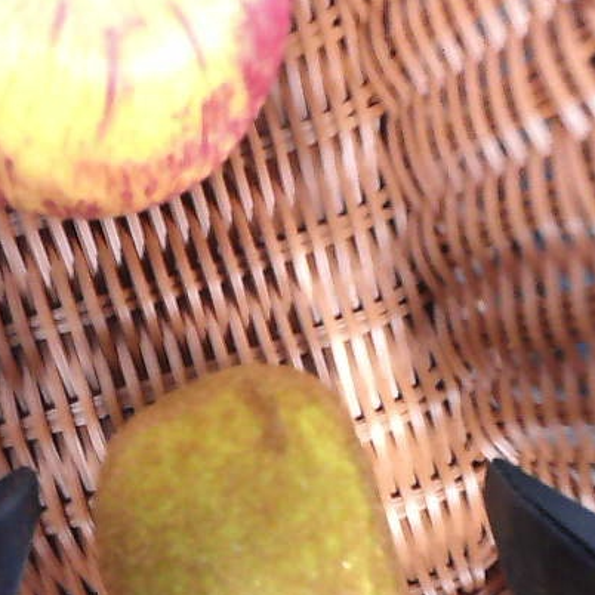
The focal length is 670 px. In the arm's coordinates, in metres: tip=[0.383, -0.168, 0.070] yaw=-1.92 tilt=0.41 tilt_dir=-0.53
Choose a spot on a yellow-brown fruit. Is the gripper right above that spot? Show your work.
Yellow-brown fruit: at (250, 533)
Where the gripper would land: (269, 482)
Error right in the picture ≈ -0.004 m
Error up in the picture ≈ -0.006 m
Picture right, in the arm's axes = (cos(yaw), sin(yaw)) = (cos(-1.92), sin(-1.92)) = (-0.342, -0.940)
Picture up, in the arm's axes = (-sin(yaw), cos(yaw)) = (0.940, -0.342)
Move = error right · picture right + error up · picture up = -0.004 · (-0.342, -0.940) + (-0.006) · (0.940, -0.342) = (-0.004, 0.006) m
Goal = tip + move = (0.383, -0.168) + (-0.004, 0.006) = (0.379, -0.162) m
Distance to move = √((-0.004)² + 0.006²) = 0.007 m
Lined up (within 0.02 m)? 0.007 < 0.02, so yes
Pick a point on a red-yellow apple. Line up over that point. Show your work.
Red-yellow apple: at (62, 68)
Where the gripper would land: (269, 482)
Error right in the picture ≈ -0.030 m
Error up in the picture ≈ 0.061 m
Picture right, in the arm's axes = (cos(yaw), sin(yaw)) = (cos(-1.92), sin(-1.92)) = (-0.342, -0.940)
Picture up, in the arm's axes = (-sin(yaw), cos(yaw)) = (0.940, -0.342)
Move = error right · picture right + error up · picture up = -0.030 · (-0.342, -0.940) + 0.061 · (0.940, -0.342) = (0.068, 0.007) m
Goal = tip + move = (0.383, -0.168) + (0.068, 0.007) = (0.451, -0.161) m
Distance to move = √(0.068² + 0.007²) = 0.068 m
Lined up to begin with (within 0.02 m)? 0.068 ≥ 0.02, so no
